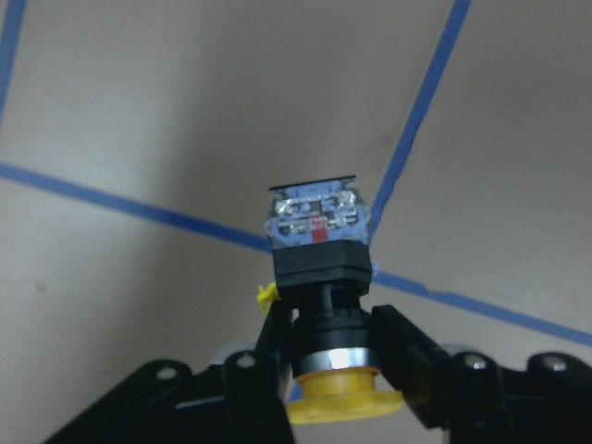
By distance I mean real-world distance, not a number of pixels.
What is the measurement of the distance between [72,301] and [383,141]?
221mm

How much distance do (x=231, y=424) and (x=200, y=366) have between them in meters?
0.209

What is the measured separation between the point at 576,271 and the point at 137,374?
0.901 feet

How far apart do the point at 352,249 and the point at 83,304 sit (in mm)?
209

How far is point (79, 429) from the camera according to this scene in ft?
0.287

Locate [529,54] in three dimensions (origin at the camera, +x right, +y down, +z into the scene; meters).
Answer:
(0.140, -0.103, 0.267)

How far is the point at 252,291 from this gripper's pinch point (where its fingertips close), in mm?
124

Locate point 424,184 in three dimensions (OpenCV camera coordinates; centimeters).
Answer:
(7.6, -2.3, 27.1)

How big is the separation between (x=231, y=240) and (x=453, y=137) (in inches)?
6.02

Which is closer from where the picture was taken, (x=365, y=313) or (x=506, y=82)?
(x=365, y=313)

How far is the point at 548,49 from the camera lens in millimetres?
266

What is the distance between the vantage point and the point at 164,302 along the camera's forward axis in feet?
0.903

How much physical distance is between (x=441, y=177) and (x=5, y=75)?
27.7 centimetres

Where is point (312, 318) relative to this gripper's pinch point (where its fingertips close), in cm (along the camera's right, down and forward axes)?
(-0.9, -0.8, -2.4)

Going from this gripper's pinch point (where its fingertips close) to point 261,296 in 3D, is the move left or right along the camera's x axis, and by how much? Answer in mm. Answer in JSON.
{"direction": "left", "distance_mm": 27}

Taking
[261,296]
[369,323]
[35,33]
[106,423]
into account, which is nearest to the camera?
[106,423]

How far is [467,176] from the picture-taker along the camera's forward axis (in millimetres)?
271

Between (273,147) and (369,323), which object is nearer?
(369,323)

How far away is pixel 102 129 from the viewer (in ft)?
0.879

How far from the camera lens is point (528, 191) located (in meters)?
0.272

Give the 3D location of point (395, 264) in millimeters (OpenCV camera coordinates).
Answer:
(58, 28, 275)

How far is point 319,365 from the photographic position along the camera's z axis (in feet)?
0.412

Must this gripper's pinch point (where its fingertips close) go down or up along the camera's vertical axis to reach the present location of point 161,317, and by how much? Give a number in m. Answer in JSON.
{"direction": "down", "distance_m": 0.023}

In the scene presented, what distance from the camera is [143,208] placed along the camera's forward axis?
27.1cm

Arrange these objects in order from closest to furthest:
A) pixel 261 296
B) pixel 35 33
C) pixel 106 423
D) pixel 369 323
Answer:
pixel 106 423 → pixel 369 323 → pixel 261 296 → pixel 35 33

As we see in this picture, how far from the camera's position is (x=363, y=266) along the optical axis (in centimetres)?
14.2

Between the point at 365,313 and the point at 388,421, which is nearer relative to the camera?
the point at 365,313
